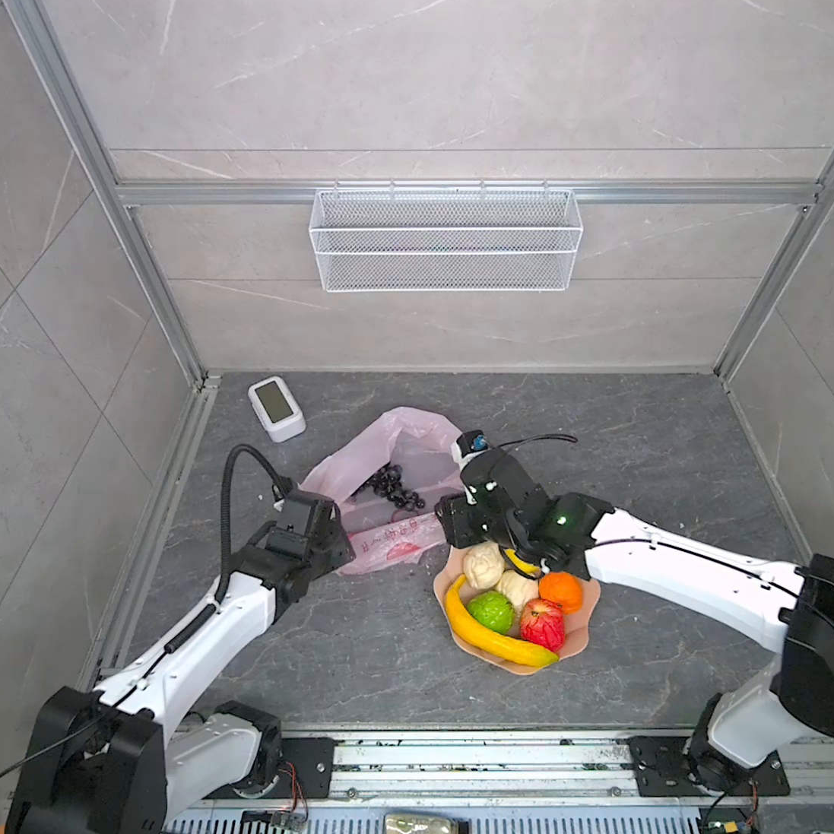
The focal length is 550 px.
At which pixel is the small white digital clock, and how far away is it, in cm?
(273, 402), 112.5 cm
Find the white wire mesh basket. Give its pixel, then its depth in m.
(355, 248), 0.901 m
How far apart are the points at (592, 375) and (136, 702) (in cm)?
103.1
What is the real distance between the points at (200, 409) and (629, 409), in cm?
92.1
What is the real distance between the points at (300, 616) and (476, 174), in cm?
78.1
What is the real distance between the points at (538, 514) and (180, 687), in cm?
37.7
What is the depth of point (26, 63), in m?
0.767
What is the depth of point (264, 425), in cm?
109.8
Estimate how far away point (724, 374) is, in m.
1.256
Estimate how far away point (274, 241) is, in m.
1.028
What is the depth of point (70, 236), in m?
0.853
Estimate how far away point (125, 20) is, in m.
0.764
